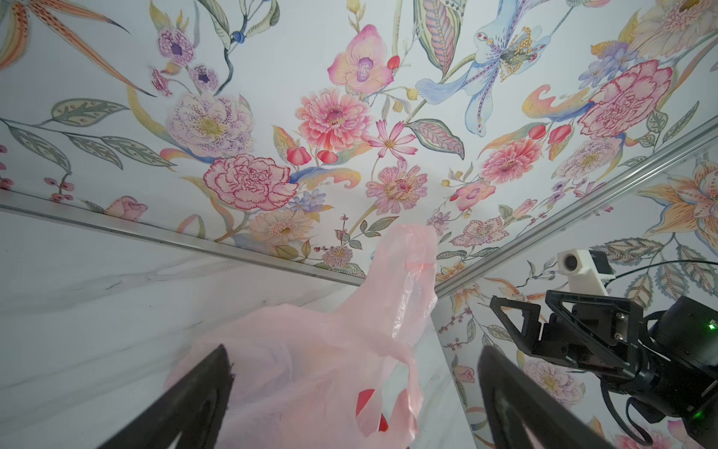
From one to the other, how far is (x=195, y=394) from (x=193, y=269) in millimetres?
474

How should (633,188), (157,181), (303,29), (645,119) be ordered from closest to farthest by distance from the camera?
(303,29) < (157,181) < (645,119) < (633,188)

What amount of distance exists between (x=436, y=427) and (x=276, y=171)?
2.232 ft

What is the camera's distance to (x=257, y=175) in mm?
459

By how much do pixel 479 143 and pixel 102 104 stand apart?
60.9cm

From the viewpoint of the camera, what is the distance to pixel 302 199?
52.7cm

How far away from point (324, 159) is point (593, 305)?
41.6cm

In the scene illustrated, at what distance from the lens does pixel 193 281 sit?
458mm

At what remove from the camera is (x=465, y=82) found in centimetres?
41.0

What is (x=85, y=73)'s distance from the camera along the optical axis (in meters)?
0.30

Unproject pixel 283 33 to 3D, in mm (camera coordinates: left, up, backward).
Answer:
(91, 218, -314)

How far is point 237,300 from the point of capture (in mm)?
489

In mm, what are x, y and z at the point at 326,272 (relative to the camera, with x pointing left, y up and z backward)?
(82, -137, -698)

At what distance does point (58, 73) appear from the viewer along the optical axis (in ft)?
0.98

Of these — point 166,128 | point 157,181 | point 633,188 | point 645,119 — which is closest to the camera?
point 166,128

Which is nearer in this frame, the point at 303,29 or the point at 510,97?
the point at 303,29

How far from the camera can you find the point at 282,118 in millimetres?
393

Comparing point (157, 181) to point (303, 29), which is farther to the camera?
point (157, 181)

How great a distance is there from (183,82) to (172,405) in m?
0.39

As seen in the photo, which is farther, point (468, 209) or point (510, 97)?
point (468, 209)

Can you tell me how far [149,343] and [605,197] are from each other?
1035 millimetres

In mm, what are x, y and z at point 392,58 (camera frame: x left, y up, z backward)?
(-53, 216, -362)

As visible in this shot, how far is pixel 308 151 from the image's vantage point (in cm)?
44.7
